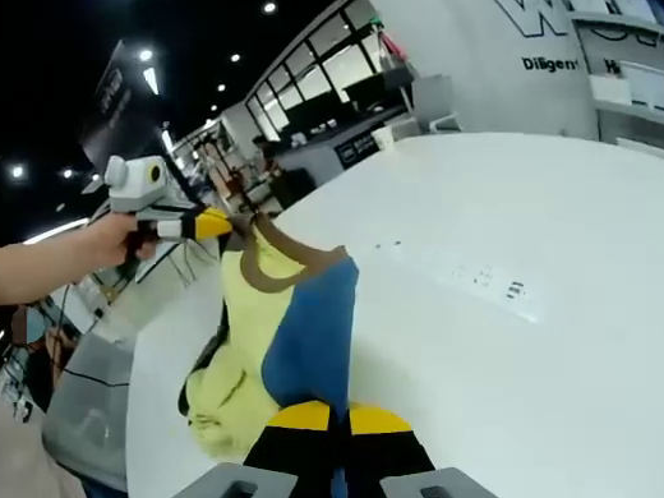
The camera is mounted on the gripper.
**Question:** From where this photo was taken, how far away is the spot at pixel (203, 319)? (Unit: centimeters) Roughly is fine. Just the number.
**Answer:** 51

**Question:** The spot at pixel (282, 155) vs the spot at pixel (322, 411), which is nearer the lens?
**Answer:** spot at pixel (322, 411)

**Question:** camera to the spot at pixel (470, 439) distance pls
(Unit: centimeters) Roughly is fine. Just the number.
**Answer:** 15

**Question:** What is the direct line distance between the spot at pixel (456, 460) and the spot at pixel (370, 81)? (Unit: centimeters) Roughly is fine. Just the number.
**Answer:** 362

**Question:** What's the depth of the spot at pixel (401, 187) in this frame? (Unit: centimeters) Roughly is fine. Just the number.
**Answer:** 60

